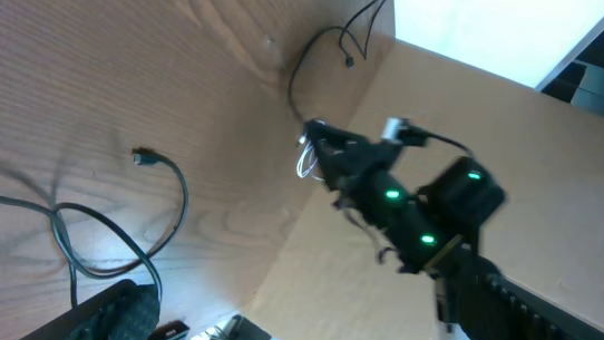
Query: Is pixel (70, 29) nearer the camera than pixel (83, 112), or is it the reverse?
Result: pixel (70, 29)
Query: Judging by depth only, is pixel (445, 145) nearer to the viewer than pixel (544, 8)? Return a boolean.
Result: false
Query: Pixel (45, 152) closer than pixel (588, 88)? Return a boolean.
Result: true
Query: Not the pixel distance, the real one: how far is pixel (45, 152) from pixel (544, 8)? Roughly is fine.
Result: about 740 mm
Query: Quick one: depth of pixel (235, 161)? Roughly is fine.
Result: about 506 mm
